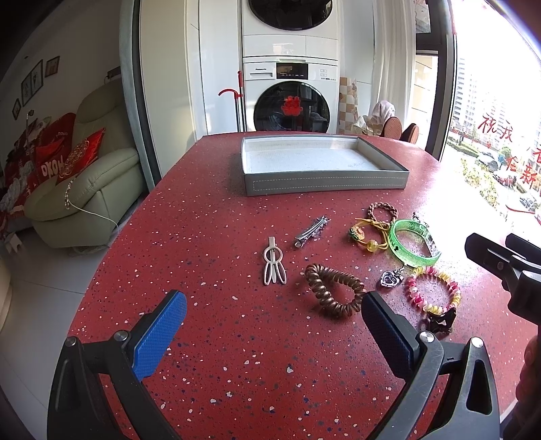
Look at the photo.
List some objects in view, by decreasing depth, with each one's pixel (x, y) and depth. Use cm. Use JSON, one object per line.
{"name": "white washing machine", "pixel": [282, 95], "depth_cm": 108.9}
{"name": "gray rectangular tray", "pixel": [280, 163], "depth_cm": 38.8}
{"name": "brown braided bracelet", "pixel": [391, 210], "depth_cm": 27.1}
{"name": "silver hair clip", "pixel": [320, 222], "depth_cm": 24.4}
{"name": "silver hair clip", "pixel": [274, 269], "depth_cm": 19.9}
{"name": "green bracelet", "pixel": [408, 258], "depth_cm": 19.5}
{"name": "silver heart charm", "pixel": [389, 279], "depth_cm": 17.9}
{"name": "pink yellow beaded bracelet", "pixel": [410, 284], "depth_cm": 17.0}
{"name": "brown braided bracelet", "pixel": [314, 273], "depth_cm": 17.0}

